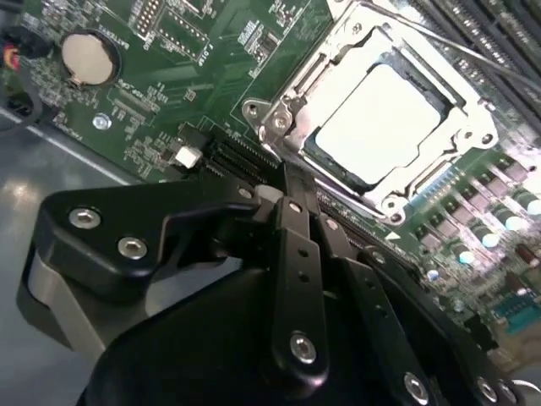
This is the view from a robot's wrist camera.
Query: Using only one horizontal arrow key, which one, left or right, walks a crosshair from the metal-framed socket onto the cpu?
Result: right
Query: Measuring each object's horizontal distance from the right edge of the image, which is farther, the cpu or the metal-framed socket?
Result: the metal-framed socket
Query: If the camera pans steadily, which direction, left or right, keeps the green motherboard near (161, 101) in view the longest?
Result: left
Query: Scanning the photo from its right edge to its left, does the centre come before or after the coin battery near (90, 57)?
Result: before
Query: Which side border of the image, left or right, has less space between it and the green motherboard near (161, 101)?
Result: left
